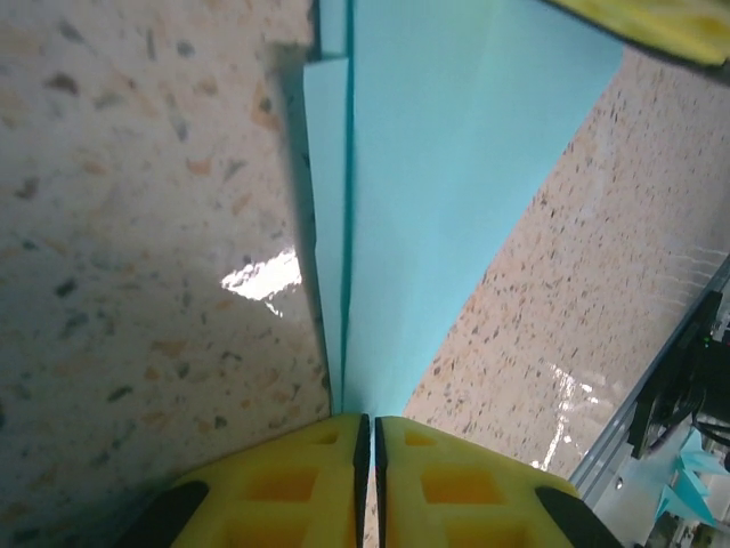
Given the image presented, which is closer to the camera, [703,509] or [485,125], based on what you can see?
[485,125]

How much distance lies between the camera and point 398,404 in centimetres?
10.3

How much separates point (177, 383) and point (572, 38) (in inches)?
4.61

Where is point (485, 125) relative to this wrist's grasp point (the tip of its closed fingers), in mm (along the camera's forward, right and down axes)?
(2, 25, -66)

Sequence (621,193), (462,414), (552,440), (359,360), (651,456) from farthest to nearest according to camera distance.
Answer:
(651,456) → (552,440) → (621,193) → (462,414) → (359,360)

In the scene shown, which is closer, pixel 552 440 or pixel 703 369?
pixel 552 440

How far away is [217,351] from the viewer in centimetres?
6.5

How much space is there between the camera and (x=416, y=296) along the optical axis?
0.314 ft

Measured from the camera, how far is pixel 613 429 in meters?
0.293

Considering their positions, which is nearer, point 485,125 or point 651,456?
point 485,125

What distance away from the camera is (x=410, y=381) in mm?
104

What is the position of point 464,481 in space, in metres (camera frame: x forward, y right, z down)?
(0.070, 0.016, 0.033)

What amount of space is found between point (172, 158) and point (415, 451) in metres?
0.057

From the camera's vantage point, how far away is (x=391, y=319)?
92mm

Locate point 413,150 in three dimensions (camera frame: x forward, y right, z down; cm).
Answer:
(8.2, 0.9, -2.3)

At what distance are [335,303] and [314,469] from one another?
0.027 metres

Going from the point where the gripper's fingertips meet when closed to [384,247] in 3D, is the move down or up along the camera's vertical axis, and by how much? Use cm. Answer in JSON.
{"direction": "up", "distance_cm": 3.9}

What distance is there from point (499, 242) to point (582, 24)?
58 mm

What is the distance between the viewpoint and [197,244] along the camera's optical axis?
59 millimetres

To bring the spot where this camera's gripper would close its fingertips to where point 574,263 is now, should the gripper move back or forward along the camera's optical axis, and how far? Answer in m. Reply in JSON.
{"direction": "forward", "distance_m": 0.063}

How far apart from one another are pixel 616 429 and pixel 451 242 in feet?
0.906

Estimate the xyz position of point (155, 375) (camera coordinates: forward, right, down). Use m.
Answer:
(0.060, -0.028, 0.014)

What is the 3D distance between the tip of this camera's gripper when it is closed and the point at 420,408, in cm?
2.2

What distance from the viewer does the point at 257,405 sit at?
0.074 m

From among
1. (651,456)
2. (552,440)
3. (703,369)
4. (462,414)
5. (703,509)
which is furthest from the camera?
(703,509)

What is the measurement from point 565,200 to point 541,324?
0.140 ft

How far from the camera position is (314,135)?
66mm
